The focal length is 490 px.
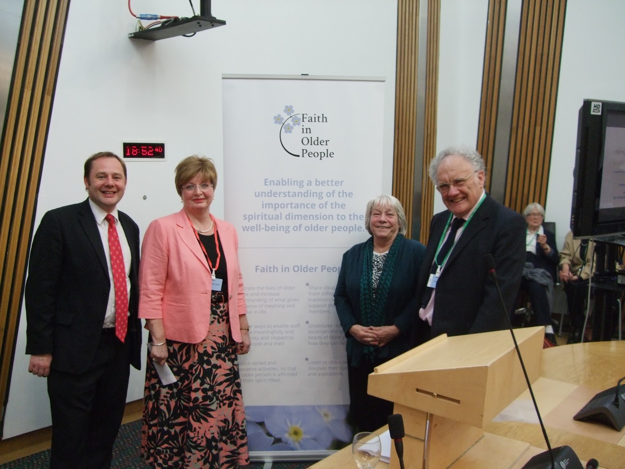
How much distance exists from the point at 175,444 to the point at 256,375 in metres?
0.57

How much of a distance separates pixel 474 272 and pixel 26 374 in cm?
261

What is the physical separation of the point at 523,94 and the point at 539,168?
2.64ft

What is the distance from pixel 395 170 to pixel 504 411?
350cm

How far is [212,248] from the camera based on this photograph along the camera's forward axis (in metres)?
2.45

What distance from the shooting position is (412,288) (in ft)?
8.49

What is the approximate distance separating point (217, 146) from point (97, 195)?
1685mm

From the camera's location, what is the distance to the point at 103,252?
2.23 meters

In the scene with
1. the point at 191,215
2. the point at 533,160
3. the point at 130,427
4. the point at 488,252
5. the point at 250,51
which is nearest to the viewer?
the point at 488,252

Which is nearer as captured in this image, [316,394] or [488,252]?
[488,252]

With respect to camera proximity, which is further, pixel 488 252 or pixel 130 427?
pixel 130 427

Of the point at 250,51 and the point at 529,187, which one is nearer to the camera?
the point at 250,51

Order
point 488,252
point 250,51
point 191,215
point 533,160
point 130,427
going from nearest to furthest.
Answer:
point 488,252 → point 191,215 → point 130,427 → point 250,51 → point 533,160

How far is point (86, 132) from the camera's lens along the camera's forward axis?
3150 mm

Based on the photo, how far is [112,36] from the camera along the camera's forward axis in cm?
324

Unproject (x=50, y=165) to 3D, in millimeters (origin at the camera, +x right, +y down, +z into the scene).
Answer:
(-1589, -420, 2996)

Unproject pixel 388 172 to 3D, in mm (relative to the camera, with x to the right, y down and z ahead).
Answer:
(753, -618, 4902)

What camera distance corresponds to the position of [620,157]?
2107 mm

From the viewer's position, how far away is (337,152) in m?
2.74

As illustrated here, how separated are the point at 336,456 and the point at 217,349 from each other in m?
1.17

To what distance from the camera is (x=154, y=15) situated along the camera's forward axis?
326cm

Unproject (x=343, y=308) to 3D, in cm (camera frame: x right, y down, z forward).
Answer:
(17, 40, 267)

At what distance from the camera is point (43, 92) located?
2932 mm
